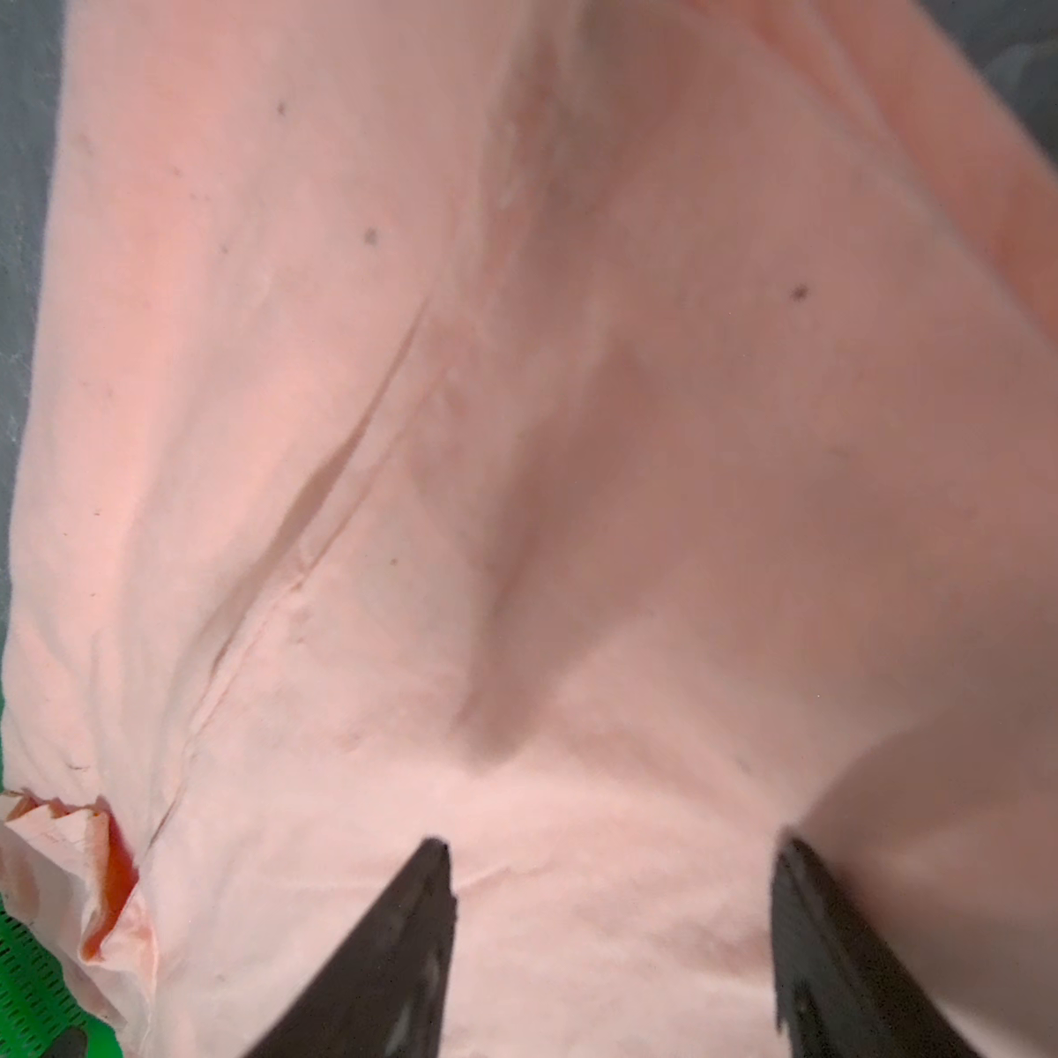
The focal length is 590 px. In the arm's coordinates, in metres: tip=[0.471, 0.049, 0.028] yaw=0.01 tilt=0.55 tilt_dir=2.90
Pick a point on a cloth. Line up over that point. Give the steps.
Cloth: at (644, 472)
Going straight down, the gripper lands at: (656, 798)
Error right in the picture: about -0.002 m
Error up in the picture: about 0.057 m
Picture right, in the arm's axes = (cos(yaw), sin(yaw)) = (cos(0.01), sin(0.01)) = (1.000, 0.010)
Picture up, in the arm's axes = (-sin(yaw), cos(yaw)) = (-0.010, 1.000)
Move = error right * picture right + error up * picture up = -0.002 * (1.000, 0.010) + 0.057 * (-0.010, 1.000) = (-0.003, 0.057) m
Target = tip + move = (0.471, 0.049) + (-0.003, 0.057) = (0.468, 0.106) m
Distance to move = sqrt((-0.003)^2 + 0.057^2) = 0.057 m
Lined up already (within 0.02 m)? 0.057 >= 0.02, so no
